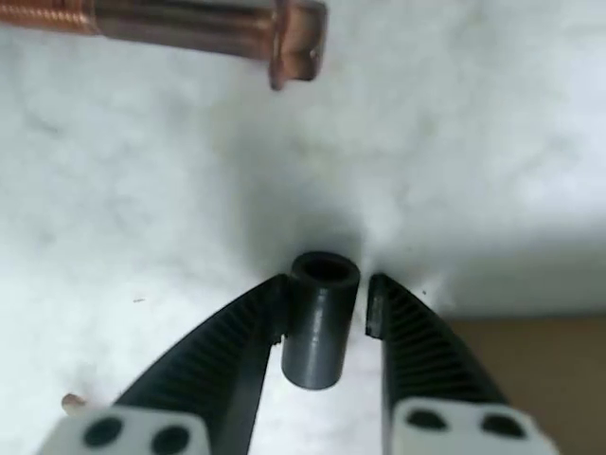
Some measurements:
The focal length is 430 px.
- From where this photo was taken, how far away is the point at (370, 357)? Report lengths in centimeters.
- about 13.8 centimeters
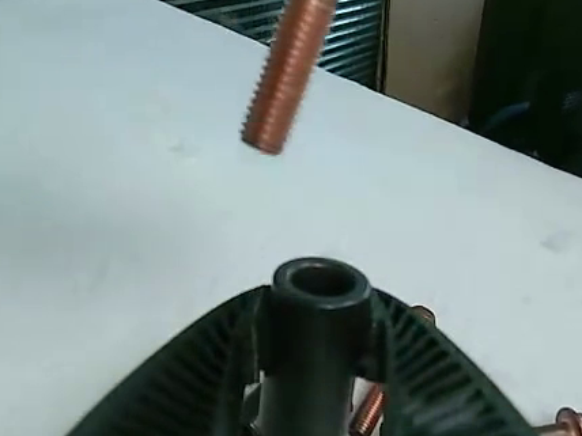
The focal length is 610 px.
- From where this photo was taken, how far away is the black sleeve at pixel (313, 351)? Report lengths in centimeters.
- about 11.8 centimeters
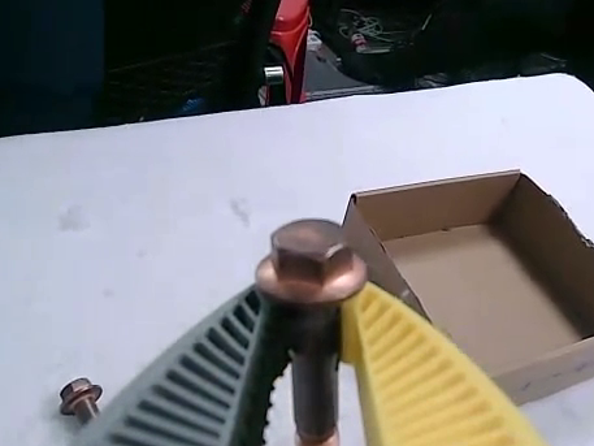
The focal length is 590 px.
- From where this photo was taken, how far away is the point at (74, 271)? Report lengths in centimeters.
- about 37.8 centimeters
